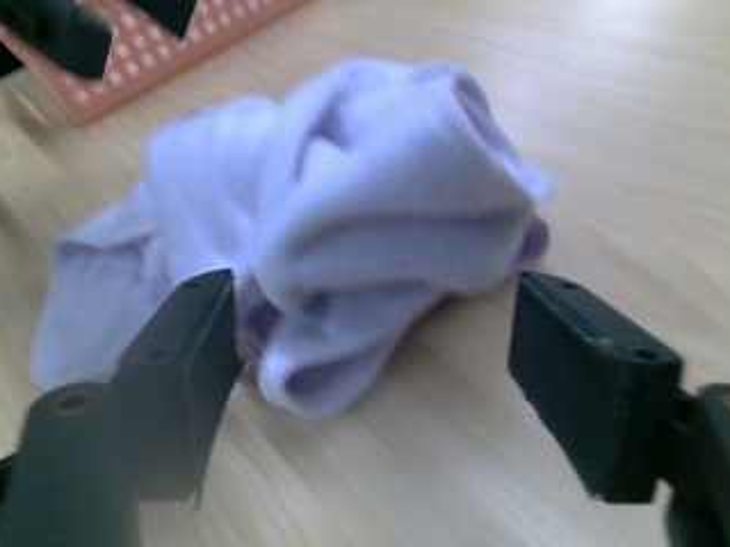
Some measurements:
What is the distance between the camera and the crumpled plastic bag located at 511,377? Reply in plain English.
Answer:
This photo doesn't show any crumpled plastic bag.
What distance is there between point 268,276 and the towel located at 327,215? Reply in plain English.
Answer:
It's about 30 millimetres.
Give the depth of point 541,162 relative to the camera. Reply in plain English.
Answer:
260 millimetres or so.
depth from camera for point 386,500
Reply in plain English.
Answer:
About 167 millimetres.
